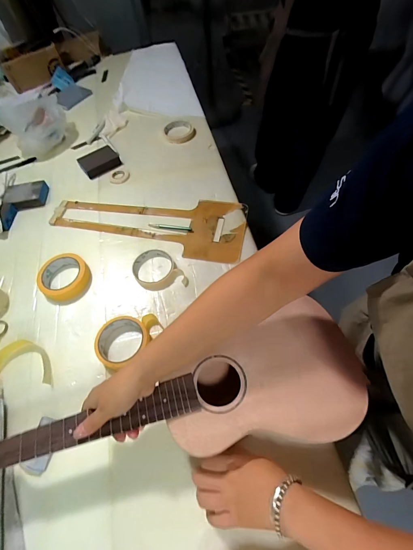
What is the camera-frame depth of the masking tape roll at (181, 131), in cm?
83.7
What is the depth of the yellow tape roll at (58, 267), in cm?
59.3
